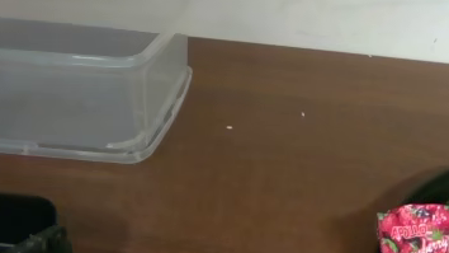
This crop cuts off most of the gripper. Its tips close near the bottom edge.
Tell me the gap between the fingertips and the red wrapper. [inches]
9.5in

